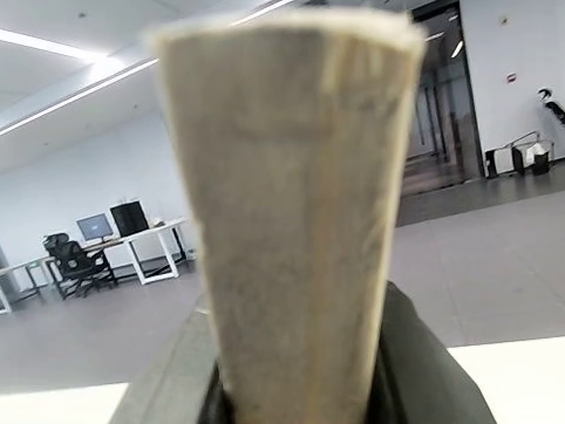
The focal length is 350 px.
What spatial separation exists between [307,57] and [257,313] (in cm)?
3.6

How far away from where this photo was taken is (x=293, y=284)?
0.053m

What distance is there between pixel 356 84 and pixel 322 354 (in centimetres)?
4.0

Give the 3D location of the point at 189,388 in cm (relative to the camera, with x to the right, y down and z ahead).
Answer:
(-1.5, 2.9, 5.6)

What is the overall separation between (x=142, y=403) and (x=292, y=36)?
5.8 cm

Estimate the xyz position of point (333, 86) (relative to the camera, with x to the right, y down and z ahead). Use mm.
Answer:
(7, -17, 49)

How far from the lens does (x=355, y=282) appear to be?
53 mm

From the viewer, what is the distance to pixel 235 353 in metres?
0.055

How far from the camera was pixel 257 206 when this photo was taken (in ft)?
0.175

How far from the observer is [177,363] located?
60 millimetres

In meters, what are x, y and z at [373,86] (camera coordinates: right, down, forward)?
(0.012, -0.017, 0.050)

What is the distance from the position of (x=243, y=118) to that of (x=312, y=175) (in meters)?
0.012

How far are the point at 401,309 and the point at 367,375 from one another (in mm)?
16

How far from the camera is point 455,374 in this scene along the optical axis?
0.180ft

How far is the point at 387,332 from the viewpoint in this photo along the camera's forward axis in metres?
0.062

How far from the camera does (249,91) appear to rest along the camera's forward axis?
0.050m

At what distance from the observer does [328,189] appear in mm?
52
